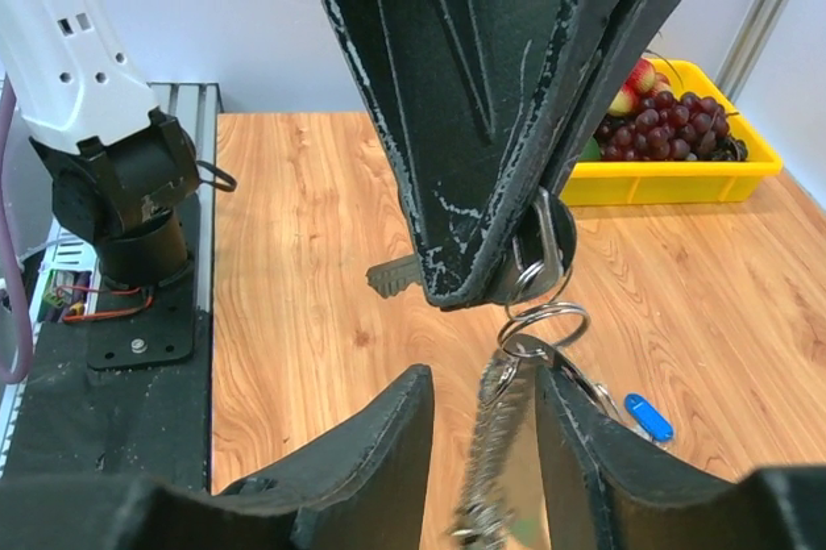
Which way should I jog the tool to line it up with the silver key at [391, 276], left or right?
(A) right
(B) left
(B)
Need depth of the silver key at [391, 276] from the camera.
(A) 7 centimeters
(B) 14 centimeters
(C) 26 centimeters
(B)
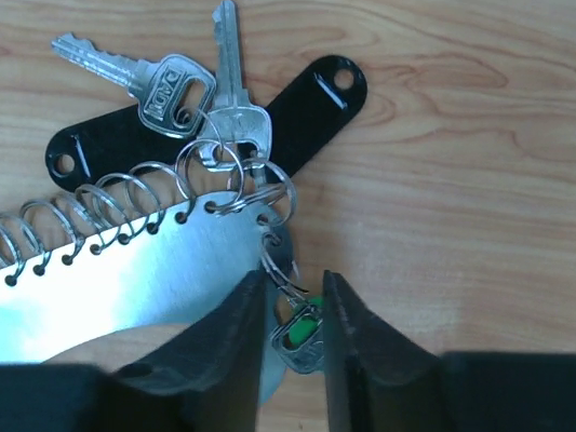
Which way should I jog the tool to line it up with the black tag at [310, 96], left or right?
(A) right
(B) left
(A)
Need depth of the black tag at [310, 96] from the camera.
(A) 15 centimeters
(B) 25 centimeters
(A)
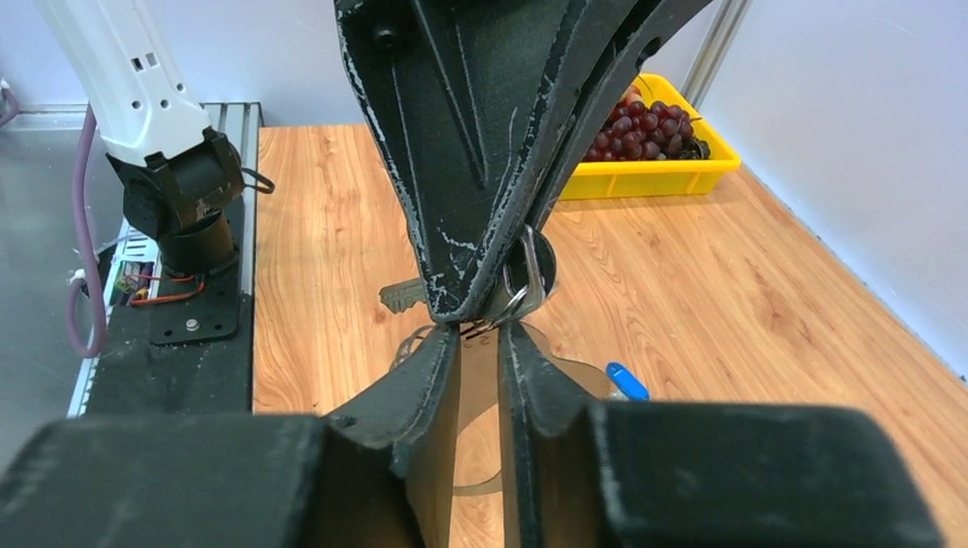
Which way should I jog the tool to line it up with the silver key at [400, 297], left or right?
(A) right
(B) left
(B)
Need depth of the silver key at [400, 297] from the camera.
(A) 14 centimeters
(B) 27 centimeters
(A)
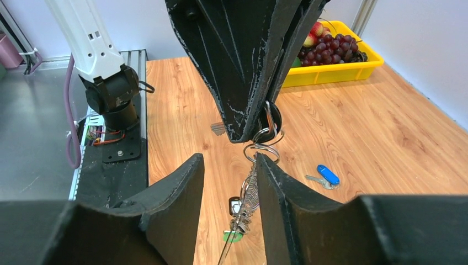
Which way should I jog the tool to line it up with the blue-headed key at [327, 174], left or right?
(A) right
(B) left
(A)
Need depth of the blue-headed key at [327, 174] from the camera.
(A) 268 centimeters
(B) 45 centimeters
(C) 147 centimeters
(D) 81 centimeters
(B)
